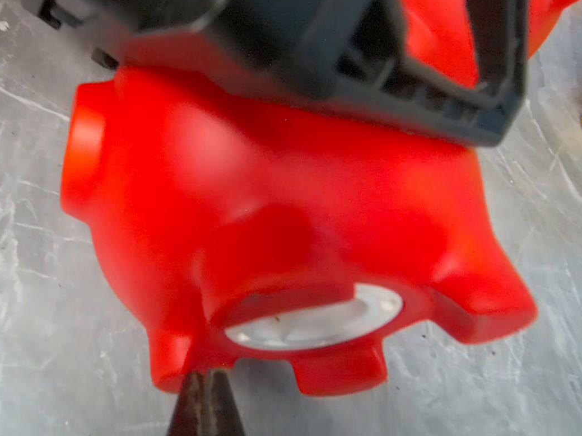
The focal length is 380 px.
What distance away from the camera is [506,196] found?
0.820ft

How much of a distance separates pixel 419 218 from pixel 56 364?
124 millimetres

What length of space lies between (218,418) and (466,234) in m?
0.062

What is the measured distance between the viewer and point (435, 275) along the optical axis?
8.9 centimetres

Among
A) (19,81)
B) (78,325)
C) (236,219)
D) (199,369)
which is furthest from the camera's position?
(19,81)

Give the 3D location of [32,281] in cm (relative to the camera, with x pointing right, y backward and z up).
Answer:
(-9.7, -12.8, -2.3)

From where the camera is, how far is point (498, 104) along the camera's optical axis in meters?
0.095

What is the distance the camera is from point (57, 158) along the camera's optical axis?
14.7 centimetres

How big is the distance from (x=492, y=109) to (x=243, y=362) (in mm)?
114

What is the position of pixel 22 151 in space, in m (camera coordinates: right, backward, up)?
(-0.115, -0.141, 0.026)

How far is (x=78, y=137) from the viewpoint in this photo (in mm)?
75

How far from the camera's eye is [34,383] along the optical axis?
0.389 feet

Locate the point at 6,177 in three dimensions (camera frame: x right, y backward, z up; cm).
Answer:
(-11.7, -13.5, 1.5)

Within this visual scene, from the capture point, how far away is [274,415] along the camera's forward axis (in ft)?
0.494

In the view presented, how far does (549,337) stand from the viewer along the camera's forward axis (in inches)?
8.68

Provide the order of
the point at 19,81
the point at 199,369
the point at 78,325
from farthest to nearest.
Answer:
the point at 19,81
the point at 78,325
the point at 199,369

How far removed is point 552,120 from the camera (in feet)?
0.985

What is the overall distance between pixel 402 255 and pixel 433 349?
123mm

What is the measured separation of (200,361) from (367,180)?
0.202 ft

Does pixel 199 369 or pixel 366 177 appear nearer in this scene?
pixel 366 177

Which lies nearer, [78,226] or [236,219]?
[236,219]

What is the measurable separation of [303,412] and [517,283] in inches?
3.68

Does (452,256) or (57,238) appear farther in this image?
(57,238)
